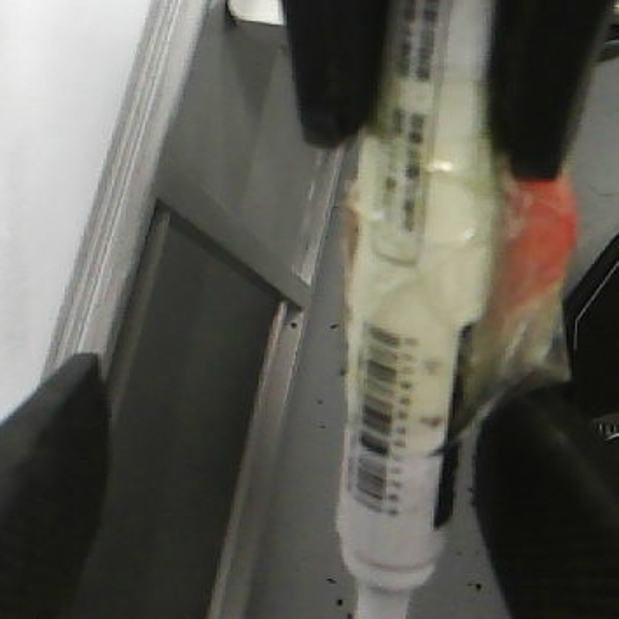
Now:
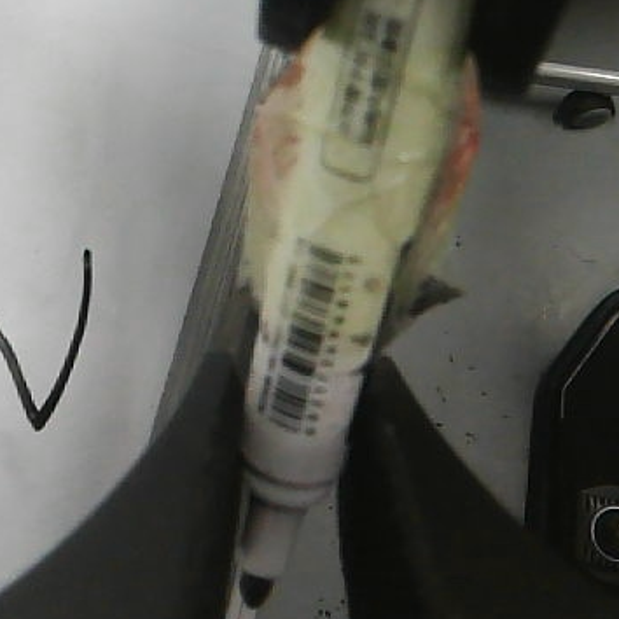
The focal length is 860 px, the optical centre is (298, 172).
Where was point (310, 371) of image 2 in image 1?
moved
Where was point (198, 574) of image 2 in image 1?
on the gripper
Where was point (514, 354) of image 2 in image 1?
hidden
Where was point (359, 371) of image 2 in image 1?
on the gripper
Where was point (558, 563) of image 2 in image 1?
on the gripper
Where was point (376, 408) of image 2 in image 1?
on the gripper
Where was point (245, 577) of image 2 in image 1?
on the gripper
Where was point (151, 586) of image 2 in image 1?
on the gripper
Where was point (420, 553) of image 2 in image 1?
on the gripper
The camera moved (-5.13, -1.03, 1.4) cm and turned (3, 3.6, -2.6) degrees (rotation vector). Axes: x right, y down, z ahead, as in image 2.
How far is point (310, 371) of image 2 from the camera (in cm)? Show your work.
Same point in image 1: it moved, so can't triangulate
Estimated depth ≈ 9.5 cm
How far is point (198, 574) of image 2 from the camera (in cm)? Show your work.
Same point in image 1: it moves with the camera, so can't triangulate
Estimated depth ≈ 6.8 cm
